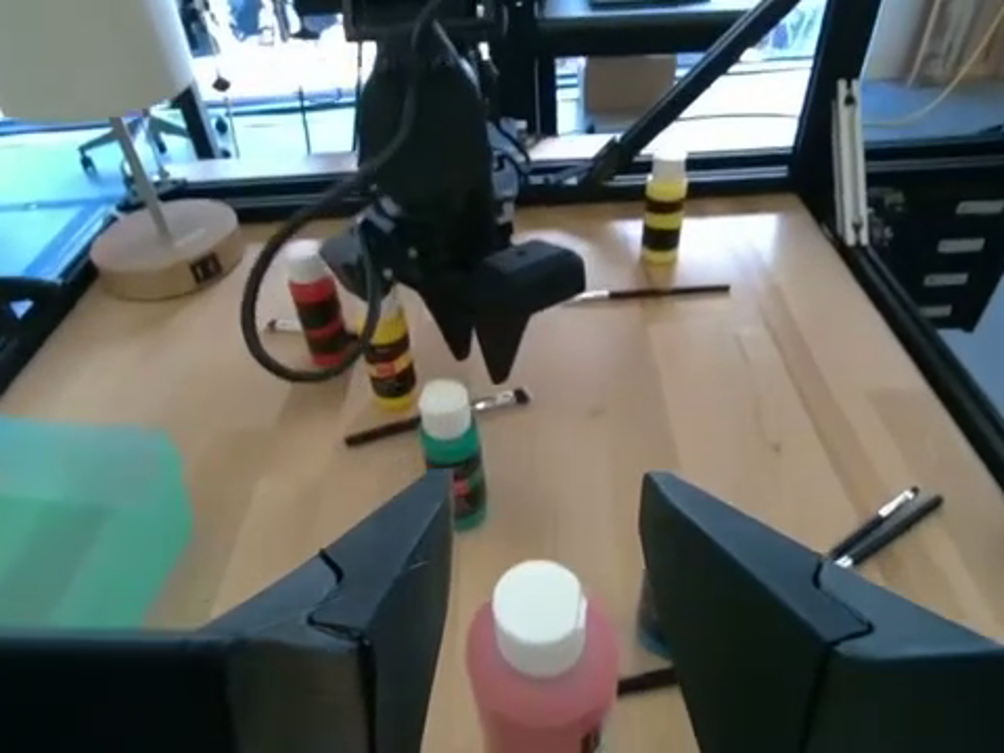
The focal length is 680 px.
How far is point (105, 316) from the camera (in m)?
0.620
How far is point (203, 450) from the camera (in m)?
0.483
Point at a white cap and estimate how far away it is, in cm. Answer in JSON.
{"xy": [540, 605], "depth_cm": 19.6}
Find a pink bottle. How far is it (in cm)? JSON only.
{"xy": [544, 657], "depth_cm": 19.3}
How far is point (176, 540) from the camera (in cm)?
41.3
